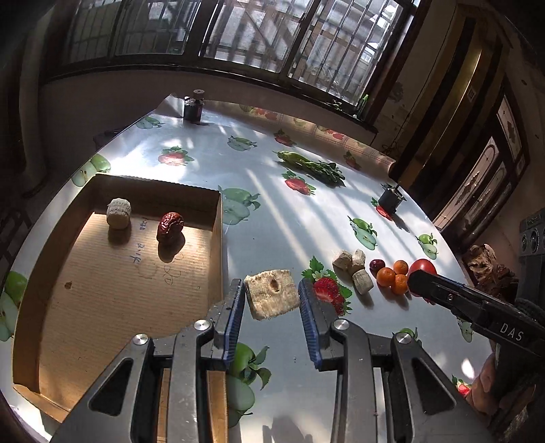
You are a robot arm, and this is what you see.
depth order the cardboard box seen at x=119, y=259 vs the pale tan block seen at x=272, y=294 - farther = The cardboard box.
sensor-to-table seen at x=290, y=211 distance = 36.8 cm.
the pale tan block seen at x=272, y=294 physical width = 2.9 cm.
